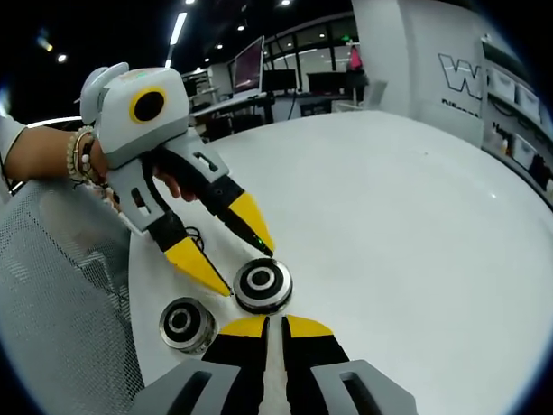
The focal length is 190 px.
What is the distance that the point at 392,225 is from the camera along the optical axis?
0.17 metres

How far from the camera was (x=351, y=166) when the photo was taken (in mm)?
286

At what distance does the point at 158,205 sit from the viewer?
0.358 feet

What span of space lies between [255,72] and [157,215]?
2.196ft

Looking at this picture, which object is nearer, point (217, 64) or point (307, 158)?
point (307, 158)

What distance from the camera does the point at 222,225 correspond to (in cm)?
20.5

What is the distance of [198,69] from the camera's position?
12.838 ft

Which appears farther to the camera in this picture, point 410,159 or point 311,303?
point 410,159

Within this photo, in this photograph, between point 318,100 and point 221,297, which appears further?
point 318,100

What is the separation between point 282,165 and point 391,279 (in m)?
0.23

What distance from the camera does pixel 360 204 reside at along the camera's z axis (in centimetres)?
20.7

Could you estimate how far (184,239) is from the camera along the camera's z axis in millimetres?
112

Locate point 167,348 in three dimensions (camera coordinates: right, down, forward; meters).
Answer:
(-0.083, 0.105, 0.097)

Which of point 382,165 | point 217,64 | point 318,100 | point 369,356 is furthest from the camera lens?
point 217,64

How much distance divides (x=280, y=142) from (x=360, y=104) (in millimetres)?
2005

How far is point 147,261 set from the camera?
6.73 inches

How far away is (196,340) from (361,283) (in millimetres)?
126

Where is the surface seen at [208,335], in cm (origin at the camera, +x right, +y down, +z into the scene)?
(-4.5, 8.4, 10.0)

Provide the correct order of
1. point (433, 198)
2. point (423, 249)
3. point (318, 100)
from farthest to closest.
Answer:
point (318, 100) > point (433, 198) > point (423, 249)

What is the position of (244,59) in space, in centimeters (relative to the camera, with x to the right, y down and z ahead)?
(-13.0, -62.8, 61.6)

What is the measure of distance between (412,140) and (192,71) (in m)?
5.63

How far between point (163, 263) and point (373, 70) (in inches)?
95.44

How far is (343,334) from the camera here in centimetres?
10.1
